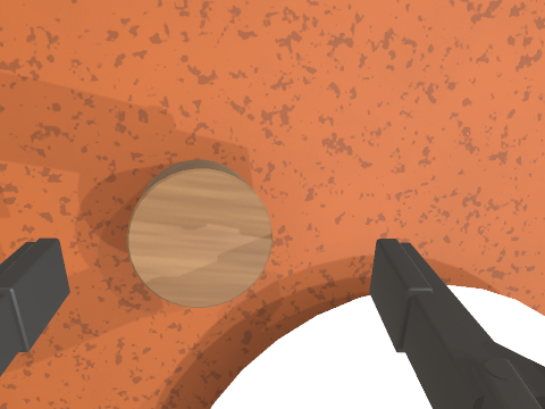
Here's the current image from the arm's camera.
- 3D distance between the cylinder @ [199, 234] and point [207, 173]: 2.2 cm.
- further back: point [362, 247] or the cylinder @ [199, 234]: Point [362, 247].
- depth of point [28, 160]: 15.7 cm.
- point [114, 159] depth: 16.4 cm.
- front-most of point [207, 173], point [332, 293]: Point [207, 173].
- farther target (point [90, 153], point [500, 66]): Point [500, 66].
- distance from point [114, 159] to point [362, 247]: 12.0 cm.
